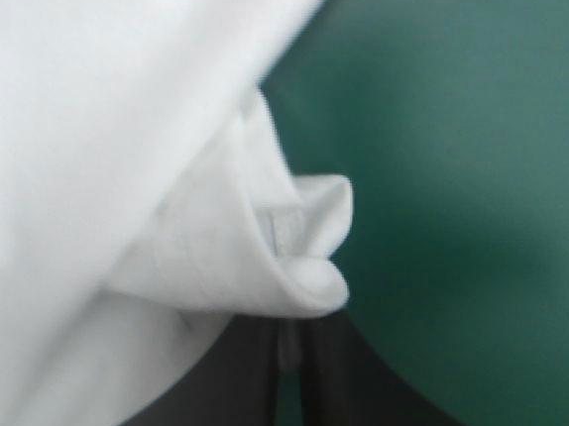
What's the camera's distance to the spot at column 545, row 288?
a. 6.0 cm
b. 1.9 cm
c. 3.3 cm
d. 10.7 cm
d.
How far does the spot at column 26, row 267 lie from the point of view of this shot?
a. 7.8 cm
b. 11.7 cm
b.
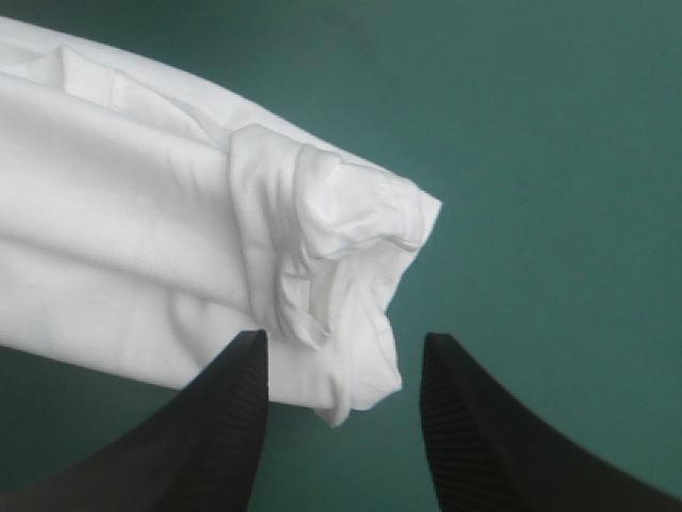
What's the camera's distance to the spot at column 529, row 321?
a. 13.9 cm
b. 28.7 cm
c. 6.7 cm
b.
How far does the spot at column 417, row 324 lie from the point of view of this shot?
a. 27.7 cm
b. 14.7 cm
a.
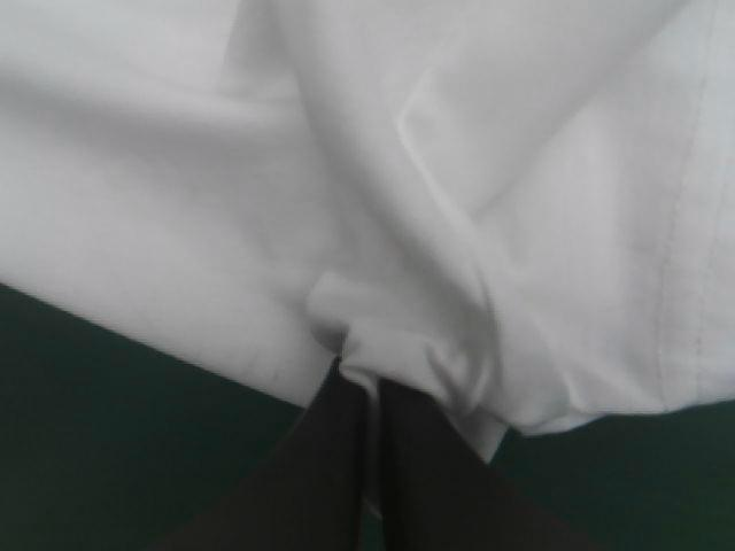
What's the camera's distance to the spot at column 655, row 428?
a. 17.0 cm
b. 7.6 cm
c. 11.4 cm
c.
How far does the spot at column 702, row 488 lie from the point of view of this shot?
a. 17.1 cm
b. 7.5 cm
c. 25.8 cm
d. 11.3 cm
d.
